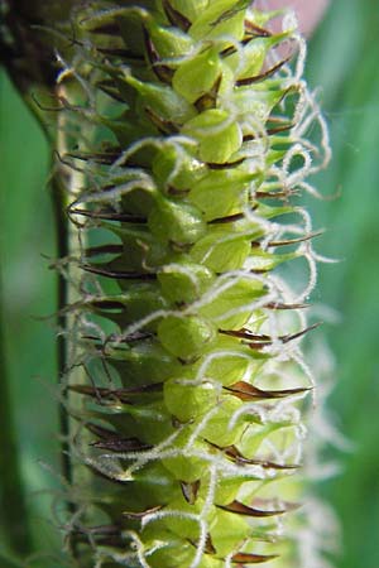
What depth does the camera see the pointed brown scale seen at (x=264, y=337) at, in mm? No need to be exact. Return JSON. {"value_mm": 67}
